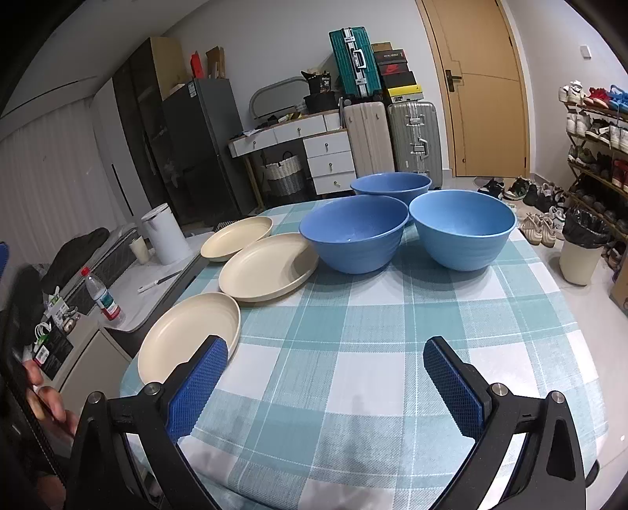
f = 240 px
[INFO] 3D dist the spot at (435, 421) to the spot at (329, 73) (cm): 206.0
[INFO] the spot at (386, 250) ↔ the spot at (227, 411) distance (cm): 28.1
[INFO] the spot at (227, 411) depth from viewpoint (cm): 22.1
